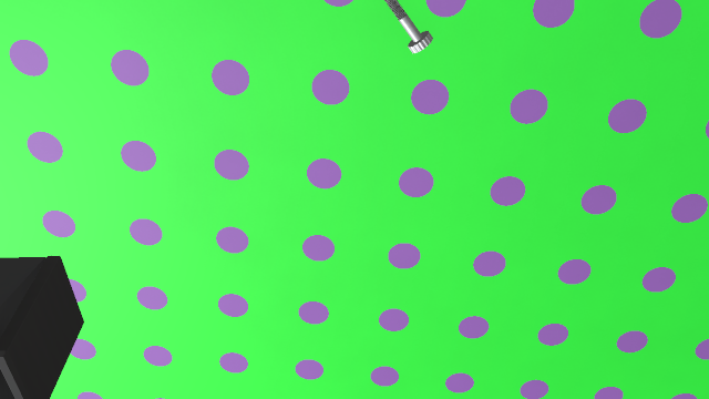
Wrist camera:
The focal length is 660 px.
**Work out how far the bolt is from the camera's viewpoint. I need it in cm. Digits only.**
24.6

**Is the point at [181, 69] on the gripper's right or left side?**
left

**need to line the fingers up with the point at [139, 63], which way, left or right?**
left

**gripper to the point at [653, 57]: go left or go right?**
right

